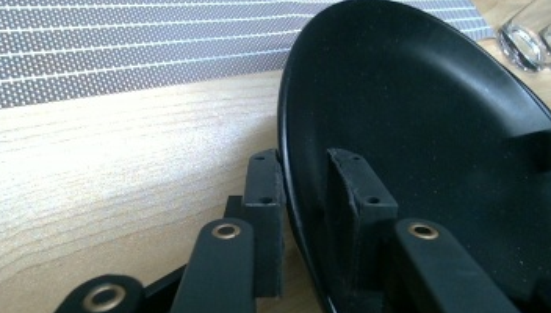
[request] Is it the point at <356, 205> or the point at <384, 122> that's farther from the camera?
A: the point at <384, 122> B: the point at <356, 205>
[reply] A
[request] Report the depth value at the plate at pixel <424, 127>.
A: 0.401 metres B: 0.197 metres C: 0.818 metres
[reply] B
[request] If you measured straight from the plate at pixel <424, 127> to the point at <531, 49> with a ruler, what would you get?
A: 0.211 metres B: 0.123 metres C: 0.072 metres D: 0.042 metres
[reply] A
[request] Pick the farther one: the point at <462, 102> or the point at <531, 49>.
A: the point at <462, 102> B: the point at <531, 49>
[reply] B
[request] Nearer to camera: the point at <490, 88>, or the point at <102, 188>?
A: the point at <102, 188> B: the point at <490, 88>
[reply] A
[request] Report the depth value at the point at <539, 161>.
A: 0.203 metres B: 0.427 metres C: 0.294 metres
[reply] A
